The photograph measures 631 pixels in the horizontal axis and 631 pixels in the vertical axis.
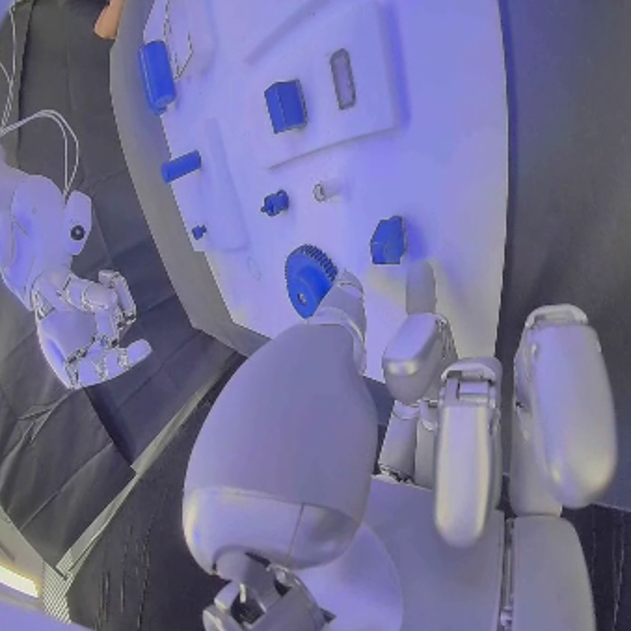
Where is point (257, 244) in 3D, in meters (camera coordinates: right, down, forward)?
(-0.060, -0.058, 0.259)

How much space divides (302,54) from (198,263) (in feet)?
1.239

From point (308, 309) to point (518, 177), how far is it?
0.166 meters

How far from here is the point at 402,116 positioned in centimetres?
10.5

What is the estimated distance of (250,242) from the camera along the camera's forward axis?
0.871ft

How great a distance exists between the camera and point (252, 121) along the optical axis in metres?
0.175

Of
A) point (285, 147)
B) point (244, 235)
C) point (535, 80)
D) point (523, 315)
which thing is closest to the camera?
point (535, 80)

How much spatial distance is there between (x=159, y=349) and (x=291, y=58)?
49.03 inches

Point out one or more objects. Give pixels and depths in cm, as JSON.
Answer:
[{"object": "blue gear", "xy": [308, 278], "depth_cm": 19.9}]

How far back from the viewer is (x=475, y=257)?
11.2 cm

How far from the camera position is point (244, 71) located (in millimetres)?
158

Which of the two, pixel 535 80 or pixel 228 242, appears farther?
pixel 228 242

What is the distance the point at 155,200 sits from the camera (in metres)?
0.474

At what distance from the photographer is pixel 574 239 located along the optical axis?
0.073 m

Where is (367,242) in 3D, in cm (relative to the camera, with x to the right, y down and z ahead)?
(3.3, -3.8, 16.1)

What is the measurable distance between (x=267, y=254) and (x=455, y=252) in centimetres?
18.3

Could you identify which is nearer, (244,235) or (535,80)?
(535,80)

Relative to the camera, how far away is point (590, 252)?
0.225 feet
